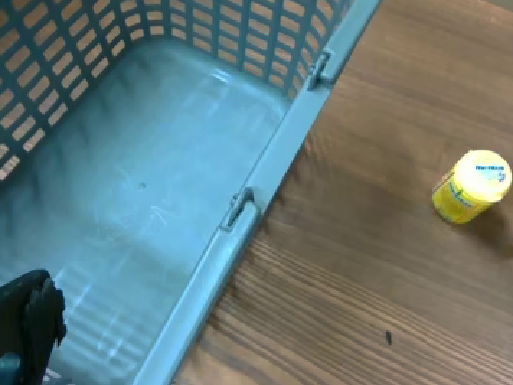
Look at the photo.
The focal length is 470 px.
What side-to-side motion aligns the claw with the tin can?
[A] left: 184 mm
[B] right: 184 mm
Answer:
B
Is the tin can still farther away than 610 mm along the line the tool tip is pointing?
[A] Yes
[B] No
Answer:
B
